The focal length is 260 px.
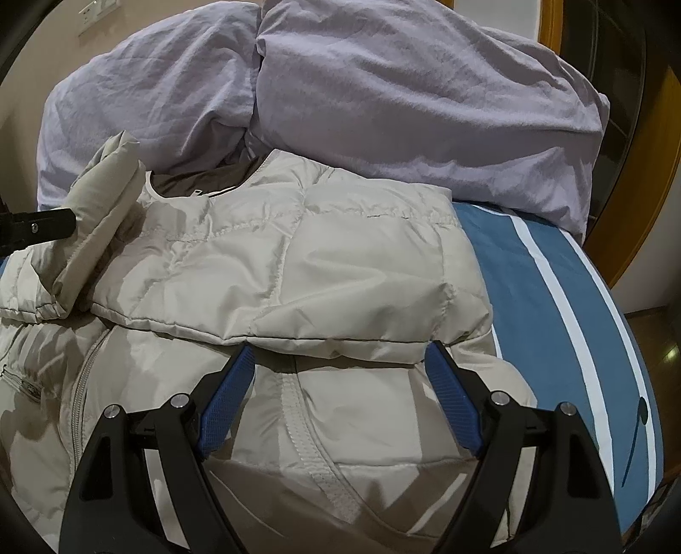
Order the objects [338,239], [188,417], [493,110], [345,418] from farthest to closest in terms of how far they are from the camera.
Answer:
[493,110] > [338,239] > [345,418] > [188,417]

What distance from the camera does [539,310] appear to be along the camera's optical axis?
205 millimetres

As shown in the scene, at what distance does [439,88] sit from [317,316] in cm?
29.2

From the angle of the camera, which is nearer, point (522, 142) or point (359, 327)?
point (359, 327)

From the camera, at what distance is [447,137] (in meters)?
0.259

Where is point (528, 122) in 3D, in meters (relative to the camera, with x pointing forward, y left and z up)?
(0.232, -0.259, 0.214)

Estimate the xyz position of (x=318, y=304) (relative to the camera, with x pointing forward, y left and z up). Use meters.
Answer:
(0.113, 0.009, -0.011)

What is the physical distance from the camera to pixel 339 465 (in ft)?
0.273

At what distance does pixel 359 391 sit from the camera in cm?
10.9

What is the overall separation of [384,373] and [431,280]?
51mm

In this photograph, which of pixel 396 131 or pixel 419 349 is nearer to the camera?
pixel 419 349

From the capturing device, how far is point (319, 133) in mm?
282

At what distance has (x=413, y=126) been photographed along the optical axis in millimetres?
256

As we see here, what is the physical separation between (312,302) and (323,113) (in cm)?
25.3

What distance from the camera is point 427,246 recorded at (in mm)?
143

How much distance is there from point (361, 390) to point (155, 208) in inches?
9.67

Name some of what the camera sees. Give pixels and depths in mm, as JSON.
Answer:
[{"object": "zipper", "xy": [307, 435], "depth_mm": 93}]

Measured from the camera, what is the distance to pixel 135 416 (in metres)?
0.059
